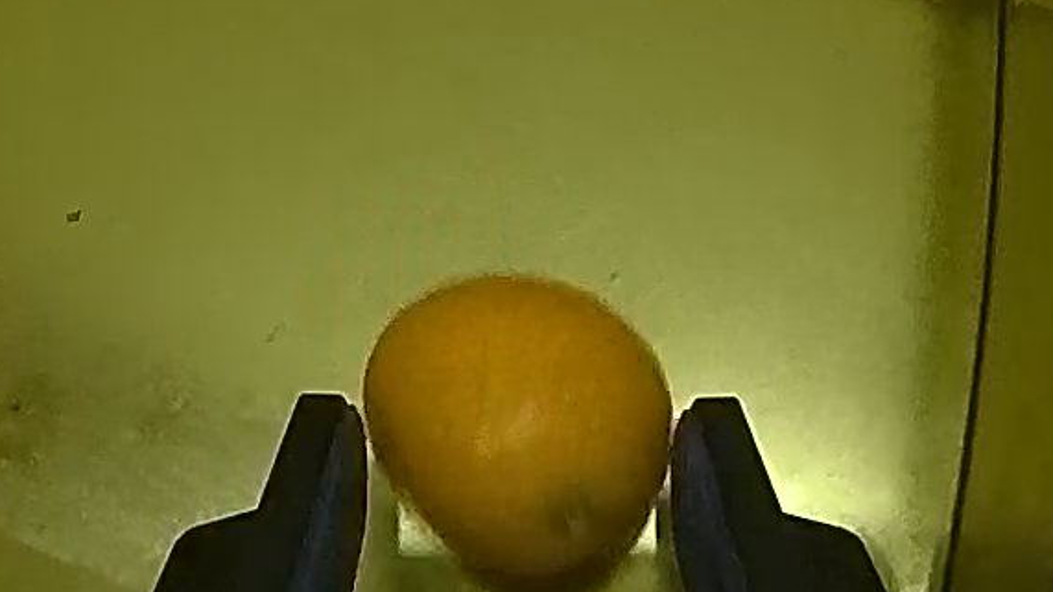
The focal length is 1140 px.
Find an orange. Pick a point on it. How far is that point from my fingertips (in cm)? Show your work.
Where the fingertips would meet: at (524, 455), depth ~ 12.9 cm
Orange: at (515, 404), depth ~ 11.8 cm
Ahead = object depth - fingertip depth = 11.8 - 12.9 = -1.1 cm
Right of the fingertips ~ -0.1 cm
Down from the fingertips ~ -0.9 cm
Distance = sqrt(ahead**2 + right**2 + down**2) = sqrt((-1.1)**2 + (-0.1)**2 + (-0.9)**2) = 1.4 cm
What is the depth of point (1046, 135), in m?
0.14
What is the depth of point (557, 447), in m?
0.12
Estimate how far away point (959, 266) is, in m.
0.16
